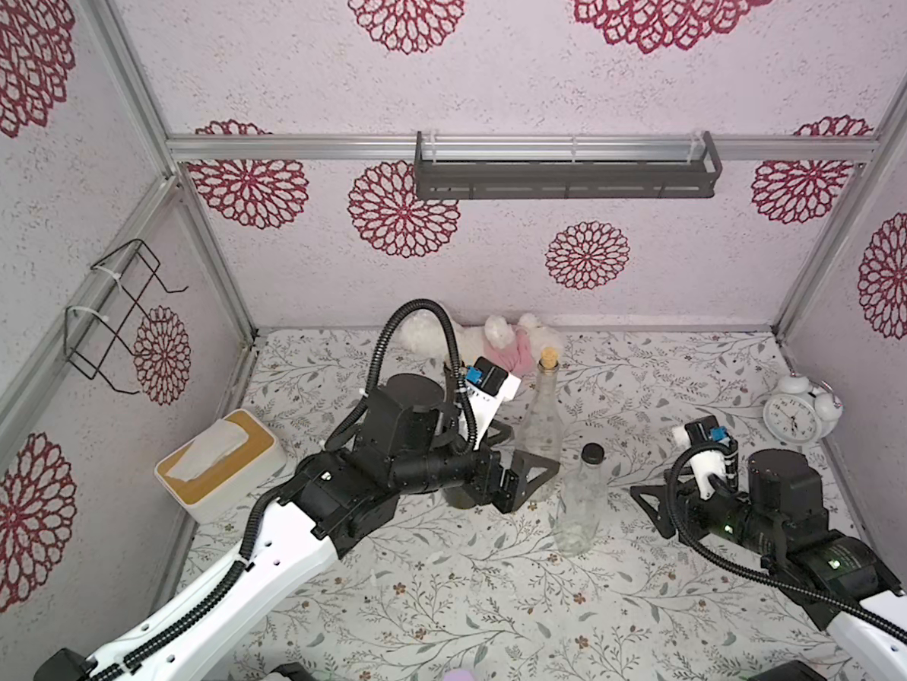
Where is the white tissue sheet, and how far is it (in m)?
(216, 440), 0.989 m
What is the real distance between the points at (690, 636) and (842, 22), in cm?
92.2
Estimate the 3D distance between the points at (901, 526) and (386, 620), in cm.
85.7
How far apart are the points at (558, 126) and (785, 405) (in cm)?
62.7
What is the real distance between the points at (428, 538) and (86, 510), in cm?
48.9
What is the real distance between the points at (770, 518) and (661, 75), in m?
0.68
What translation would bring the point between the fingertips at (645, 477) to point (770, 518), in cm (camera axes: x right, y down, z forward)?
7.8, 1.2, -18.3
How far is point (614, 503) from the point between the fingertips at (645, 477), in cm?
22.4
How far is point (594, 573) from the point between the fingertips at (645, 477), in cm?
22.7
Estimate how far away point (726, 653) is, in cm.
82.3
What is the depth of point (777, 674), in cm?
68.4
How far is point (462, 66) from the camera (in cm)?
86.1
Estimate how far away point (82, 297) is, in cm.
76.1
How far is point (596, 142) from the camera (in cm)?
94.4
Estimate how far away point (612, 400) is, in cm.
112.0
